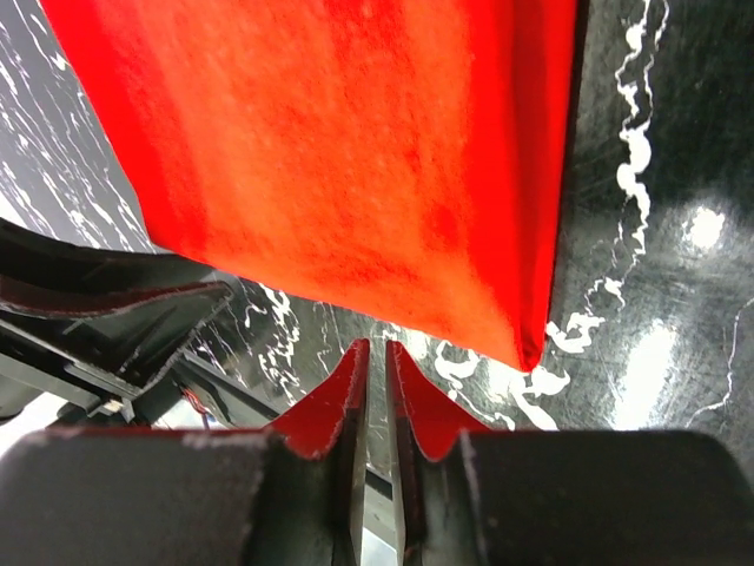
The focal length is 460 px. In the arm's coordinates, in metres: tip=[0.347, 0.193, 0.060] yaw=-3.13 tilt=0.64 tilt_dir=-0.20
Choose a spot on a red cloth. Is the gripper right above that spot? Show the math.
Red cloth: at (355, 153)
Going straight down, the gripper lands at: (443, 276)
Gap right in the image ≈ -0.039 m
Gap up in the image ≈ 0.038 m
Image right, in the arm's axes = (cos(yaw), sin(yaw)) = (cos(-3.13), sin(-3.13)) = (-1.000, -0.012)
Image up, in the arm's axes = (-sin(yaw), cos(yaw)) = (0.012, -1.000)
Move = gap right * image right + gap up * image up = -0.039 * (-1.000, -0.012) + 0.038 * (0.012, -1.000) = (0.039, -0.038) m
New position = tip + move = (0.347, 0.193) + (0.039, -0.038) = (0.386, 0.155) m
Length of the move = sqrt(0.039^2 + (-0.038)^2) = 0.054 m
Lined up (within 0.02 m)? 0.054 >= 0.02, so no
